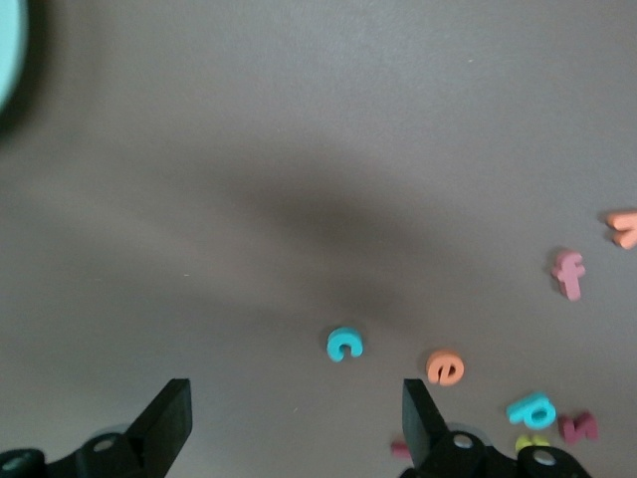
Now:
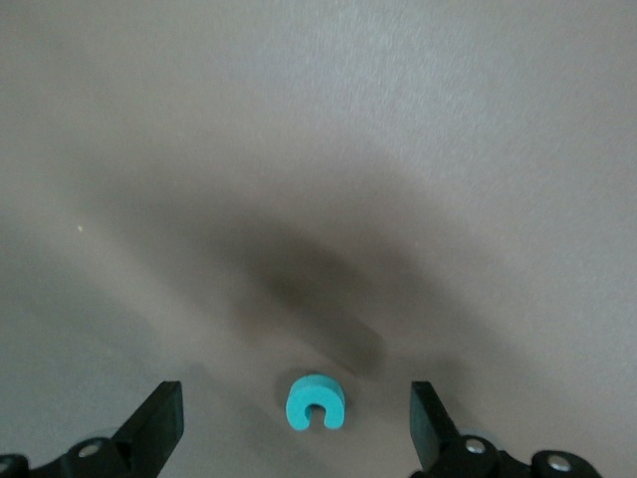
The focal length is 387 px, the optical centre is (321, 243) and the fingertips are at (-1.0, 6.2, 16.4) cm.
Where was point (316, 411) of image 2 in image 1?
[345, 348]
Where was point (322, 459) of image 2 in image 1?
[355, 375]
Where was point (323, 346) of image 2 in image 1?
[343, 300]
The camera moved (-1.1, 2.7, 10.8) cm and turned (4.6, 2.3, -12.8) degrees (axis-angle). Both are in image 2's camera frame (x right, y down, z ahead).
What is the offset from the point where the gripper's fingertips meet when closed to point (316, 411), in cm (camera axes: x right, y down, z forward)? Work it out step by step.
In image 1: (345, 348)
Lens distortion: small
Corrected for the turn = (345, 348) rotated by (-4.6, -2.3, 12.8) degrees = (302, 383)
Disparity in y = 383 - 411 = -28 px
Pixels from centre = 383 - 243 = 140 px
Depth = (focal length · move down - pixels from centre · move ahead) / disparity = (387 · 2.7 - 140 · 10.8) / (-28) = (1044.9 - 1512) / (-28) = -467.1 / (-28) = 16.7 cm
Right of the camera = (x - centre x) · depth / focal length = (316 - 321) · 16.7 / 387 = -0.2 cm
Down from the camera = (y - centre y) · depth / focal length = (411 - 243) · 16.7 / 387 = 7.2 cm
From the fingertips = (right, down, depth) - fingertips = (-0.2, 7.2, 16.7) - (-1.0, 6.2, 16.4) = (0.8, 1.0, 0.3) cm
Between the fingers? maybe
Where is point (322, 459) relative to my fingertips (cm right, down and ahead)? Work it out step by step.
In image 1: (355, 375)
Lens distortion: small
Corrected for the turn = (355, 375) rotated by (-4.6, -2.3, 12.8) degrees = (306, 413)
Disparity in y = 413 - 459 = -46 px
Pixels from centre = 413 - 243 = 170 px
Depth = (focal length · move down - pixels from centre · move ahead) / disparity = (387 · 2.7 - 170 · 10.8) / (-46) = (1044.9 - 1836) / (-46) = -791.1 / (-46) = 17.2 cm
Right of the camera = (x - centre x) · depth / focal length = (322 - 321) · 17.2 / 387 = 0.0 cm
Down from the camera = (y - centre y) · depth / focal length = (459 - 243) · 17.2 / 387 = 9.6 cm
From the fingertips = (right, down, depth) - fingertips = (0.0, 9.6, 17.2) - (-1.0, 6.2, 16.4) = (1.0, 3.4, 0.8) cm
Between the fingers? no
